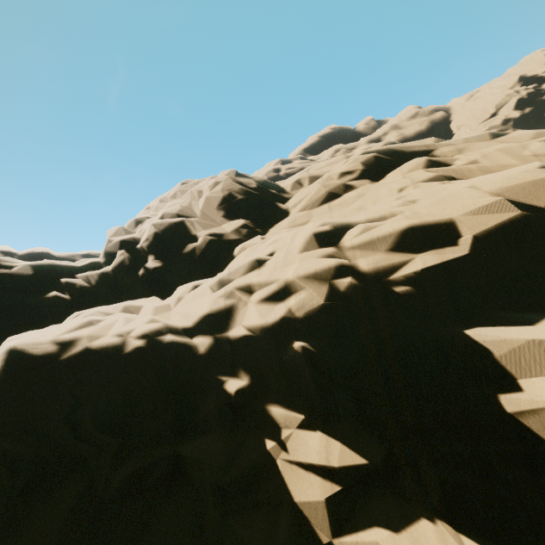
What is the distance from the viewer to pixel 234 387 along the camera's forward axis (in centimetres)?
583

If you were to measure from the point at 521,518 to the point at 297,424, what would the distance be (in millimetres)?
3201

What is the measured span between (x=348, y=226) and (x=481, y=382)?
4.30m

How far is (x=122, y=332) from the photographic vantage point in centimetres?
646

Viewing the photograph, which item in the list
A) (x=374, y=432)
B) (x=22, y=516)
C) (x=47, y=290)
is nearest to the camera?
(x=374, y=432)

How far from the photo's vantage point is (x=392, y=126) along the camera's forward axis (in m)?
74.2

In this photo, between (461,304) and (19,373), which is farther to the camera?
(19,373)

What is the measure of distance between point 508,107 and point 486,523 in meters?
75.0

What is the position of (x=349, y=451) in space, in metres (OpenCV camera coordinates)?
(1.29, 2.98, 4.59)

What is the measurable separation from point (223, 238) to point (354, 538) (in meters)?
10.0

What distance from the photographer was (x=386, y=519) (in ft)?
13.3

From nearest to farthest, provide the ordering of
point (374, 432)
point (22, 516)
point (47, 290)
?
point (374, 432) < point (22, 516) < point (47, 290)

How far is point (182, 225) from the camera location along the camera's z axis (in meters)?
13.1

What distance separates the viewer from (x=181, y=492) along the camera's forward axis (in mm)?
5591

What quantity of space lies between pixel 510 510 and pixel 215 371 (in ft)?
17.7

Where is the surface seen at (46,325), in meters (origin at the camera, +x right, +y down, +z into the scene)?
(-8.71, 2.02, 10.62)

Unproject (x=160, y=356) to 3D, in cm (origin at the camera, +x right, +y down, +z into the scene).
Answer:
(-257, 191, 632)

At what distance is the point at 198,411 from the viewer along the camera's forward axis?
636 cm

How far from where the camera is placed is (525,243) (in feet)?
15.4

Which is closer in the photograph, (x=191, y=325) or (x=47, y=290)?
(x=191, y=325)

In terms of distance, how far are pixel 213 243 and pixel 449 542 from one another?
10.6 metres

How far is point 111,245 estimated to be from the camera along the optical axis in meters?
13.7

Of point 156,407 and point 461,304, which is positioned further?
point 156,407
